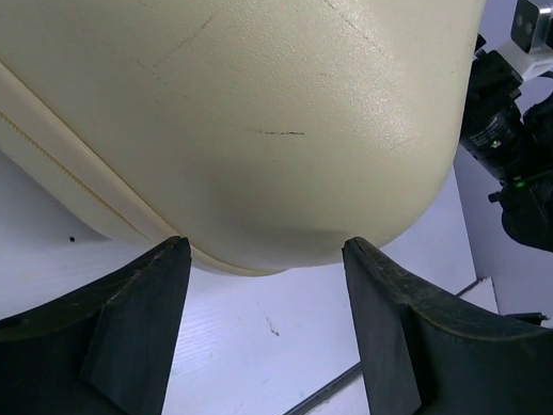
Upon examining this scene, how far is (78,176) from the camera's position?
177 mm

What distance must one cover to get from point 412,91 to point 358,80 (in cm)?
2.8

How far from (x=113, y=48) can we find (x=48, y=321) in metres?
0.090

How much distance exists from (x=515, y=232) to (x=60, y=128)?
415mm

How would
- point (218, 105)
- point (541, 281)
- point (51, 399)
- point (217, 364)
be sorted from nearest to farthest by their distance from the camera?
point (51, 399), point (218, 105), point (217, 364), point (541, 281)

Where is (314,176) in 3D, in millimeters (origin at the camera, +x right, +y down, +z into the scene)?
(14, -12, 156)

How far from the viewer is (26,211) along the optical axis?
0.244m

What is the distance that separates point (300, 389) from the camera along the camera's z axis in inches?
15.24

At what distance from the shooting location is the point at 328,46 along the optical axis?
135mm

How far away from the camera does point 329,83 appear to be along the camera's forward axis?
0.458 feet

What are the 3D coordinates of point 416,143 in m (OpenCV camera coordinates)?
(0.055, -0.026, 0.164)

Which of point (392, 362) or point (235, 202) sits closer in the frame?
point (392, 362)

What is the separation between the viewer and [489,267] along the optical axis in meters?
0.798

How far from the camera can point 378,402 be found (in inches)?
3.93

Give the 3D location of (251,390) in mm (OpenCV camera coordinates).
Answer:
(-21, 150, 345)

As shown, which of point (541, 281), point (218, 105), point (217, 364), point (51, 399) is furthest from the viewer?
point (541, 281)

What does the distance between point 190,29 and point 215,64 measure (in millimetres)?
12

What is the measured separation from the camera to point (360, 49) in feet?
0.459

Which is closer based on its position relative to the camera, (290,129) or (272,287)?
(290,129)

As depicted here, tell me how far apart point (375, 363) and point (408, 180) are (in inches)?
3.43

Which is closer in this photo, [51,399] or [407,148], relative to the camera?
[51,399]

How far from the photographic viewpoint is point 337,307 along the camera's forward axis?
1.469ft

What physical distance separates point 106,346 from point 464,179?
0.831 m
